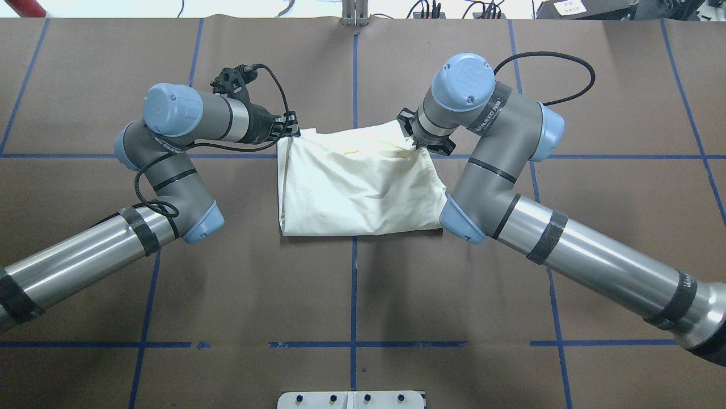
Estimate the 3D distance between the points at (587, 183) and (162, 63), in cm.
104.7
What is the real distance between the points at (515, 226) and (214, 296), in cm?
58.0
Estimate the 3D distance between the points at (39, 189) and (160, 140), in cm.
45.9
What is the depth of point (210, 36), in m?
1.005
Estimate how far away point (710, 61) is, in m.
1.004
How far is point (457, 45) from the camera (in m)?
1.016
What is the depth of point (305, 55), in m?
0.996
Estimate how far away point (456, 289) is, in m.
0.794
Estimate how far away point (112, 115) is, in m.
0.932
